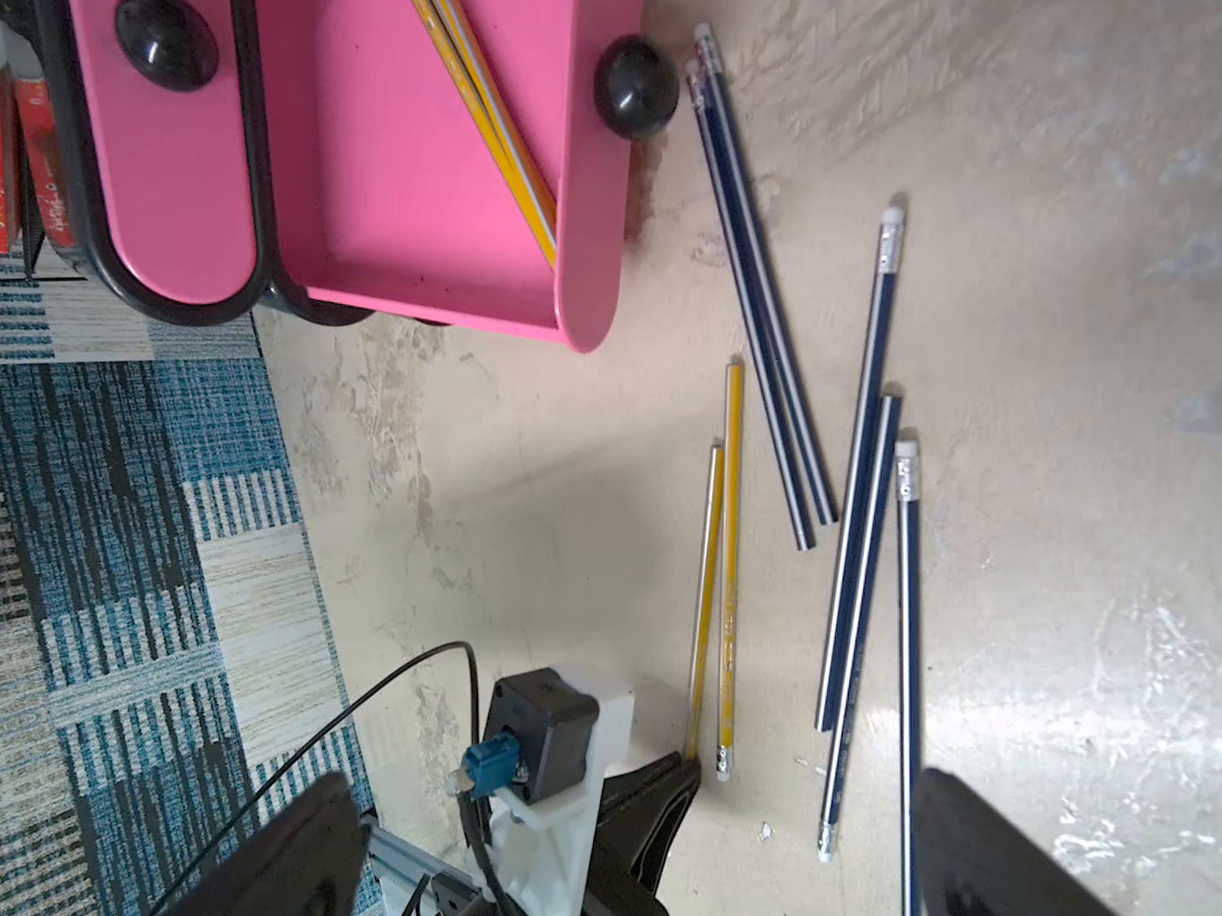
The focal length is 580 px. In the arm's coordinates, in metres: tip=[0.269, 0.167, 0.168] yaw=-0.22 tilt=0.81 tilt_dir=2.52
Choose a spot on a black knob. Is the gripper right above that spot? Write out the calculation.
Black knob: pixel (635, 83)
Spot straight below the gripper: (946, 576)
Offset right in the image ≈ -0.096 m
Offset up in the image ≈ 0.159 m
Image right, in the arm's axes = (cos(yaw), sin(yaw)) = (cos(-0.22), sin(-0.22)) = (0.976, -0.218)
Image up, in the arm's axes = (-sin(yaw), cos(yaw)) = (0.218, 0.976)
Move = offset right · image right + offset up · image up = -0.096 · (0.976, -0.218) + 0.159 · (0.218, 0.976) = (-0.059, 0.176) m
New position = tip + move = (0.269, 0.167) + (-0.059, 0.176) = (0.210, 0.343) m
Distance to move = √((-0.059)² + 0.176²) = 0.186 m
Lined up (within 0.02 m)? 0.186 ≥ 0.02, so no
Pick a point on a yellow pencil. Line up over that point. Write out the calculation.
Yellow pencil: pixel (733, 373)
Spot straight below the gripper: (946, 576)
Offset right in the image ≈ -0.088 m
Offset up in the image ≈ 0.066 m
Image right, in the arm's axes = (cos(yaw), sin(yaw)) = (cos(-0.22), sin(-0.22)) = (0.976, -0.218)
Image up, in the arm's axes = (-sin(yaw), cos(yaw)) = (0.218, 0.976)
Move = offset right · image right + offset up · image up = -0.088 · (0.976, -0.218) + 0.066 · (0.218, 0.976) = (-0.071, 0.084) m
New position = tip + move = (0.269, 0.167) + (-0.071, 0.084) = (0.198, 0.251) m
Distance to move = √((-0.071)² + 0.084²) = 0.110 m
Already lined up (within 0.02 m)? 0.110 ≥ 0.02, so no
